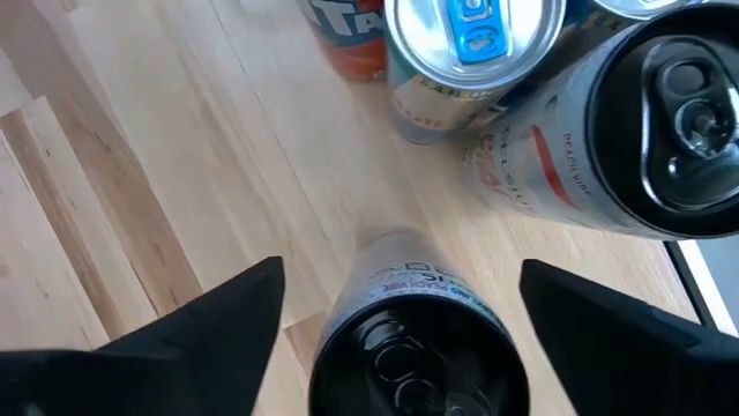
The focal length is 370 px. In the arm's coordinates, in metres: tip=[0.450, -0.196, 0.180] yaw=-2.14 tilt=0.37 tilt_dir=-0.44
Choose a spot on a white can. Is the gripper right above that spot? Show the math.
White can: pixel (417, 346)
Going straight down, the gripper lands at: (412, 271)
Error right in the picture ~ 0.000 m
Error up in the picture ~ -0.017 m
Picture right, in the arm's axes = (cos(yaw), sin(yaw)) = (cos(-2.14), sin(-2.14)) = (-0.539, -0.842)
Picture up, in the arm's axes = (-sin(yaw), cos(yaw)) = (0.842, -0.539)
Move = error right * picture right + error up * picture up = 0.000 * (-0.539, -0.842) + (-0.017) * (0.842, -0.539) = (-0.014, 0.009) m
Goal = tip + move = (0.450, -0.196) + (-0.014, 0.009) = (0.436, -0.187) m
Length of the move = sqrt((-0.014)**2 + 0.009**2) = 0.017 m
Lined up (within 0.02 m)? 0.017 < 0.02, so yes
